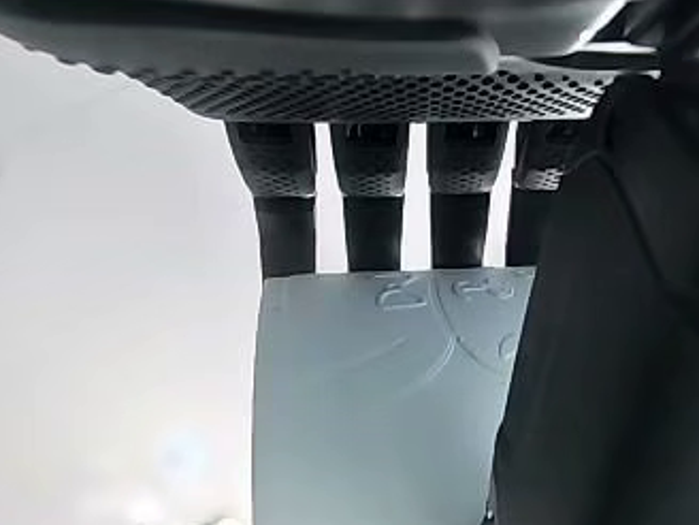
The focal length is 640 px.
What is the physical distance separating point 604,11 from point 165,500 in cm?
83.1

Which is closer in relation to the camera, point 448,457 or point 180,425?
point 448,457

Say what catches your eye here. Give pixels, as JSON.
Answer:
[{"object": "mug", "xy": [369, 425]}]

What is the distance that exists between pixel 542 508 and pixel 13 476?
794 mm

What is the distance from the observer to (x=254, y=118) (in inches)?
4.48

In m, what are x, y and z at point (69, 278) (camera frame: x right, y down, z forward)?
(-0.330, 0.018, 0.817)

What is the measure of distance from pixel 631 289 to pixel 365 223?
0.346 ft

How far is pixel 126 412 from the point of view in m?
0.804

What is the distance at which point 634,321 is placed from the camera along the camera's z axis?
5.8 cm

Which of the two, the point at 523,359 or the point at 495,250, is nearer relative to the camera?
the point at 523,359

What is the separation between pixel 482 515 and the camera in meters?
0.104

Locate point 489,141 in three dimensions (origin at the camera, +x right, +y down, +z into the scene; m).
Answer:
(0.030, -0.025, 0.134)

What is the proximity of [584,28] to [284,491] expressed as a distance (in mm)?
86

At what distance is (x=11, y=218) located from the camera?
81.0 centimetres

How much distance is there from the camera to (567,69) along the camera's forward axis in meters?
0.084

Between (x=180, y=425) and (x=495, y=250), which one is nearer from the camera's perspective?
(x=495, y=250)

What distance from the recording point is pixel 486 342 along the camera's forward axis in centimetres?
12.0

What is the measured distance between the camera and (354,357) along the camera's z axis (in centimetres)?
12.1
